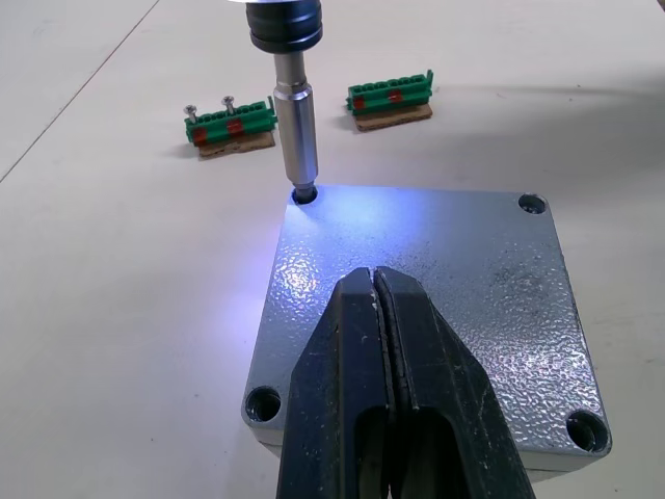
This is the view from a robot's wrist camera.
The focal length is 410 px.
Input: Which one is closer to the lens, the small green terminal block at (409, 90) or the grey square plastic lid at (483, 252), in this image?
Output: The grey square plastic lid is nearer.
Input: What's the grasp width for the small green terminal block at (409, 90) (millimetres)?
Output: 15 millimetres, roughly.
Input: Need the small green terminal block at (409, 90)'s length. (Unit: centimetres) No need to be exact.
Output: Around 5 centimetres, longest side.
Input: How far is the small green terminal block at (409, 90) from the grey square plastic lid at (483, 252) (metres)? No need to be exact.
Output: It's about 0.14 metres.
